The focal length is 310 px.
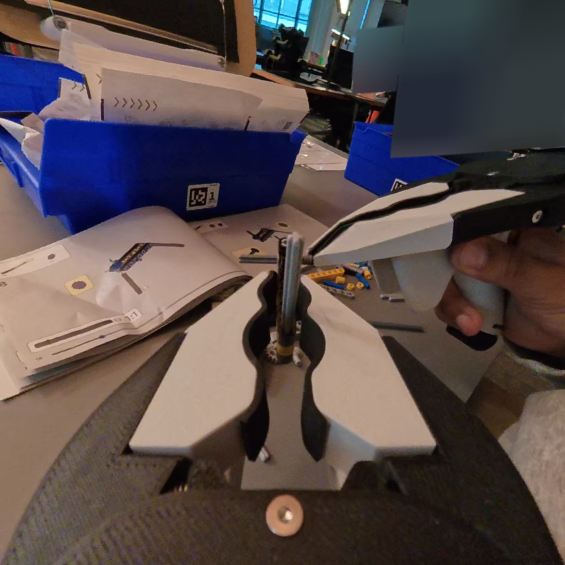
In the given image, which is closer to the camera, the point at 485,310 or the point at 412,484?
the point at 412,484

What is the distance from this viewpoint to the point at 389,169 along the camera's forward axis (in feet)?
1.940

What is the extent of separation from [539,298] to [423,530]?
6.96 inches

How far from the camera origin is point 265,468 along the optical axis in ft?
0.549

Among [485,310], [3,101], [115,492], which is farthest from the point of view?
[3,101]

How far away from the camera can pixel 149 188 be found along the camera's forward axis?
0.313 m

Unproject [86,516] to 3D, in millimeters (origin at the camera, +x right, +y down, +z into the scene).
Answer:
(-33, 40, 51)

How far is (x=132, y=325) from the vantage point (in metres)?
0.223

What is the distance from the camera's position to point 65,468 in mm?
59

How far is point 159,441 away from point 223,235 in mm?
303

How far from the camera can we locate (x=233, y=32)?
479 millimetres

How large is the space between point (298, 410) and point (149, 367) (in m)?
0.142

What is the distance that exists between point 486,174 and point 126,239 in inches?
10.54

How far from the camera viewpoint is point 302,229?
41.2cm

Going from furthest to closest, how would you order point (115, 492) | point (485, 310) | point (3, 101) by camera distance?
1. point (3, 101)
2. point (485, 310)
3. point (115, 492)

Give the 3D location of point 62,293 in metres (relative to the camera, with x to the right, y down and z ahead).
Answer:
(-0.161, 0.010, 0.234)

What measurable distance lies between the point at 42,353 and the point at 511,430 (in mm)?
308

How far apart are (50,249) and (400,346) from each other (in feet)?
0.944

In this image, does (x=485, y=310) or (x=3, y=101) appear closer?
(x=485, y=310)

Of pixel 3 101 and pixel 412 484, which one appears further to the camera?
pixel 3 101

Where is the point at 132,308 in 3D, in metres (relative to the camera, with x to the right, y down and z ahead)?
(-0.110, 0.021, 0.232)

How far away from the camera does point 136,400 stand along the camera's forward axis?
0.238ft

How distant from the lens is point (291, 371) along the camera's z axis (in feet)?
0.743
